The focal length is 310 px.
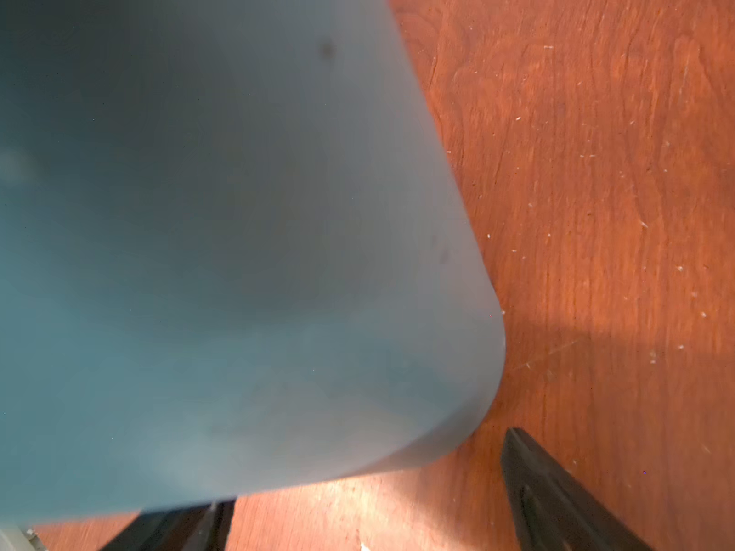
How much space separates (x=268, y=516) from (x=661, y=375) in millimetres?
188

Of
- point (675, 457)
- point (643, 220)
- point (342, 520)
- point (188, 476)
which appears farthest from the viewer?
point (342, 520)

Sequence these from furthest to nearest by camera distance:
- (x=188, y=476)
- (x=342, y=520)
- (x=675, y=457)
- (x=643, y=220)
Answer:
1. (x=342, y=520)
2. (x=643, y=220)
3. (x=675, y=457)
4. (x=188, y=476)

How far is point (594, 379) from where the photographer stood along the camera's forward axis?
0.123m

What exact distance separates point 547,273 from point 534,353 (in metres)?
0.034

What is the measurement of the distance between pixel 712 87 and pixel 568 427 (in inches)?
5.87

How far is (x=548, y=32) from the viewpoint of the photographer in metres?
0.168

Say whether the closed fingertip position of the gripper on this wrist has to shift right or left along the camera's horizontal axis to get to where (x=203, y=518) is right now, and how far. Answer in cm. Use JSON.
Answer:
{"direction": "left", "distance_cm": 3.9}

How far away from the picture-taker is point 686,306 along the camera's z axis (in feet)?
0.382

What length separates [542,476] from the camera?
0.073 metres

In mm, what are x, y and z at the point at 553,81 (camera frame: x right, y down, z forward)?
(98, -96, 160)

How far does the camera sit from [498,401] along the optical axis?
0.134 meters

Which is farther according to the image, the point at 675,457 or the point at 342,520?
the point at 342,520

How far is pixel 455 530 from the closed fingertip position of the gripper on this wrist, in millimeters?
71

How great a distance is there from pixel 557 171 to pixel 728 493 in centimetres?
12.5

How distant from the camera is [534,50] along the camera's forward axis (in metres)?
0.169

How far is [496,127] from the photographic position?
0.167m

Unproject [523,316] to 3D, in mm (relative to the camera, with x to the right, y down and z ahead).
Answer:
(70, 17, 139)

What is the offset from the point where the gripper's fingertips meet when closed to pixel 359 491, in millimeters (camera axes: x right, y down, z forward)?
(-4, 47, 53)

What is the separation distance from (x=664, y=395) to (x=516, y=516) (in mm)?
75

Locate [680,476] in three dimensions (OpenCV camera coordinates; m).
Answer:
(0.108, 0.064, 0.107)

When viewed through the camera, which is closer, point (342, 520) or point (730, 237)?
point (730, 237)

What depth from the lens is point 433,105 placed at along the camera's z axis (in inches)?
7.37

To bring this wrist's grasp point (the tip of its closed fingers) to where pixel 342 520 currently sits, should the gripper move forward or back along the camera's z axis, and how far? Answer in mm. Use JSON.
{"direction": "forward", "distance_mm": 54}

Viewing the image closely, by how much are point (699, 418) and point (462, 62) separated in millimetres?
195

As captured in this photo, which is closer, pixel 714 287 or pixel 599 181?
pixel 714 287

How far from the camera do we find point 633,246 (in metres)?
0.128
